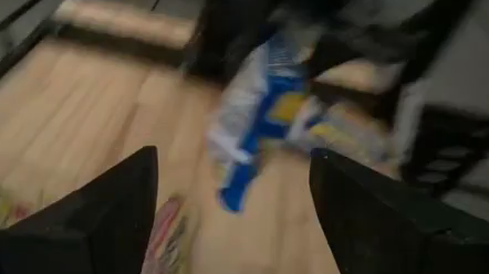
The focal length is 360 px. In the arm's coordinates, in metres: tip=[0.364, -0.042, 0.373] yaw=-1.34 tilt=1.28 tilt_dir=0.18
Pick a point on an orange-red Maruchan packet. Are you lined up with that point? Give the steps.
Orange-red Maruchan packet: at (177, 214)
Where the gripper would land, going straight down: below the image
Offset right in the image ~ 0.012 m
Offset up in the image ~ 0.239 m
Image right, in the arm's axes = (cos(yaw), sin(yaw)) = (cos(-1.34), sin(-1.34)) = (0.229, -0.973)
Image up, in the arm's axes = (-sin(yaw), cos(yaw)) = (0.973, 0.229)
Move = offset right * image right + offset up * image up = 0.012 * (0.229, -0.973) + 0.239 * (0.973, 0.229) = (0.235, 0.043) m
New position = tip + move = (0.364, -0.042) + (0.235, 0.043) = (0.599, 0.001) m
Distance to move = sqrt(0.235**2 + 0.043**2) = 0.239 m
Lined up (within 0.02 m)? 0.239 >= 0.02, so no
